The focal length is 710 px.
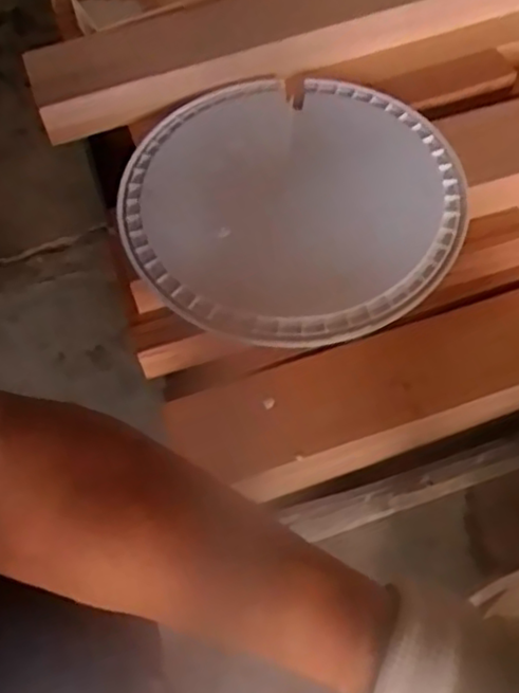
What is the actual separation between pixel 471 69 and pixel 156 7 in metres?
0.33

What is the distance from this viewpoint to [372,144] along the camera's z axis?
63.6 centimetres

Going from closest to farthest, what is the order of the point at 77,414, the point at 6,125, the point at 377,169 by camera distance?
the point at 77,414 → the point at 377,169 → the point at 6,125

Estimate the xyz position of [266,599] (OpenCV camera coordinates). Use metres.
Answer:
(0.003, 0.111, 0.316)

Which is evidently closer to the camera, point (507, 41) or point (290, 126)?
point (290, 126)

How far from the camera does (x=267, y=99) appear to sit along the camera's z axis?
668 mm

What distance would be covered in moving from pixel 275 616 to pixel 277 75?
0.54m

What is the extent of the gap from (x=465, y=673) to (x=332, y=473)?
0.35 meters

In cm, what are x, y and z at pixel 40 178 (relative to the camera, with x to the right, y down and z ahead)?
(-34.1, -26.3, 108.6)

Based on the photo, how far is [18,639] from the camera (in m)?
0.34

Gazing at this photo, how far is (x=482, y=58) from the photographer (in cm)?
71.6

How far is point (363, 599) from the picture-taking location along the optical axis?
1.048ft

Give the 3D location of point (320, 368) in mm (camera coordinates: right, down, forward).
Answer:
(55, 19, 638)

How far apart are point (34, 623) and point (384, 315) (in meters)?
0.33

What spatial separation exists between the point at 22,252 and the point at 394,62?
591 millimetres

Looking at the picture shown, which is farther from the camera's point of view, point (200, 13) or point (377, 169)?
point (200, 13)

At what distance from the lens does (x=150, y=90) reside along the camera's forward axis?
660 mm

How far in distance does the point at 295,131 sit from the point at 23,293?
1.718ft

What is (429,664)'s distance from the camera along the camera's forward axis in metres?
0.30

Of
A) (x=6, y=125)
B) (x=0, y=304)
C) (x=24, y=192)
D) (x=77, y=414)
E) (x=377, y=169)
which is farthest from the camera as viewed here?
(x=6, y=125)

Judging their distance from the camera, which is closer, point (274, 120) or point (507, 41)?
point (274, 120)

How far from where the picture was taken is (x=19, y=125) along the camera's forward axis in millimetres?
1211

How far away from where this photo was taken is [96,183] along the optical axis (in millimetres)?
1055
